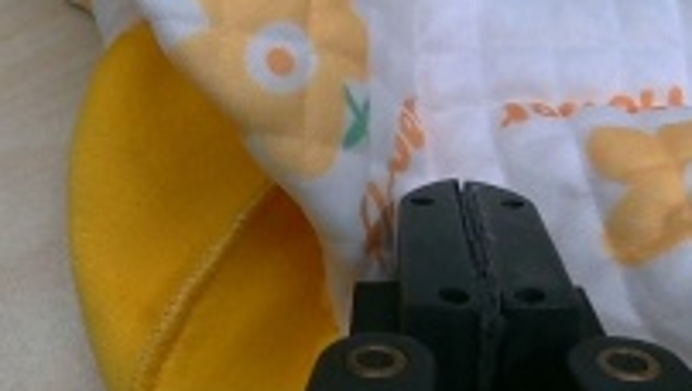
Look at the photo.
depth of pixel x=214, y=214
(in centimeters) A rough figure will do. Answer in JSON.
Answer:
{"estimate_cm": 10}
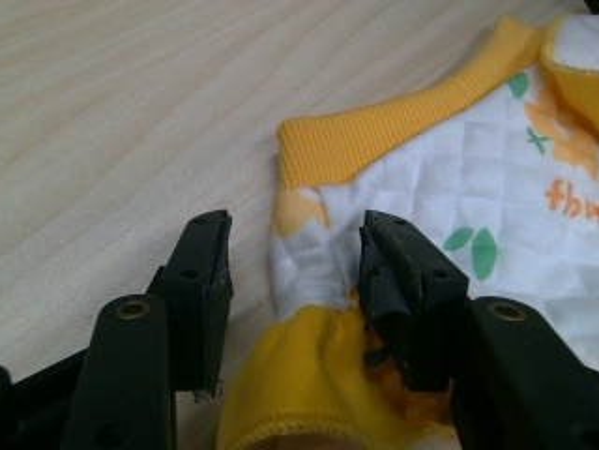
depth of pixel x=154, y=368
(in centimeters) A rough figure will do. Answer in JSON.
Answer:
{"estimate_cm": 5}
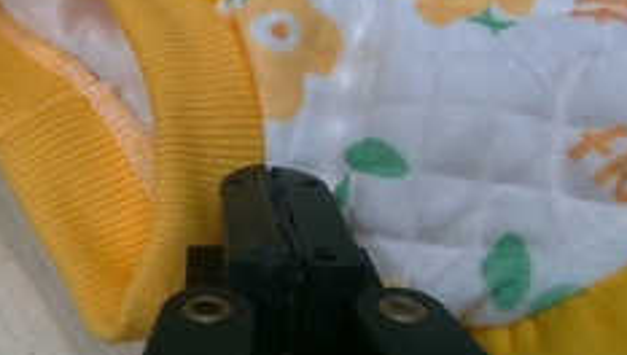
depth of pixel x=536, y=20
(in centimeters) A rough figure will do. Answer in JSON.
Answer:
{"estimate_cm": 10}
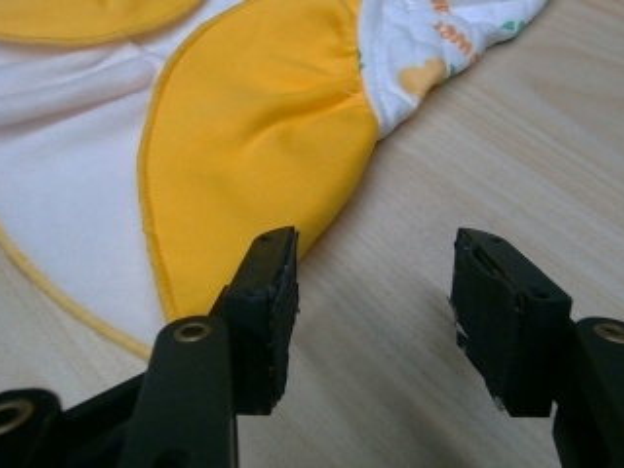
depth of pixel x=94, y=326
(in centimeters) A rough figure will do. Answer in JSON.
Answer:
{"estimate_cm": 12}
